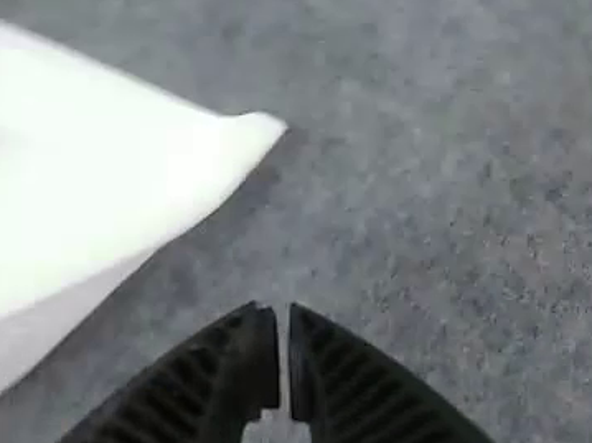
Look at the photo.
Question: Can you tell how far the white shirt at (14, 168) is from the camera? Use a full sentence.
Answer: The estimated depth of the white shirt at (14, 168) from the camera is 17.5 centimetres.

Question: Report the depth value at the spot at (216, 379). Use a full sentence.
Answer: The camera depth at the spot at (216, 379) is 11.1 centimetres.

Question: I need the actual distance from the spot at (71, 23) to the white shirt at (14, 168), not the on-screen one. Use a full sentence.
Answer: The real-world distance between the spot at (71, 23) and the white shirt at (14, 168) is approximately 3.6 centimetres.

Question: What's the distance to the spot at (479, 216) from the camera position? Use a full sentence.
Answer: The spot at (479, 216) lies at roughly 21.6 centimetres from the camera.

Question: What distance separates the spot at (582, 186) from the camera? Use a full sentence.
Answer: In camera coordinates, the spot at (582, 186) has a depth of 22.7 centimetres.

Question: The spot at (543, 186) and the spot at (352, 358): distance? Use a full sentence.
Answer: A string stretched from the spot at (543, 186) to the spot at (352, 358) would measure 12.9 centimetres.

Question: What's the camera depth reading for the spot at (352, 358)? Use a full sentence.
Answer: The estimated depth of the spot at (352, 358) from the camera is 11.6 centimetres.

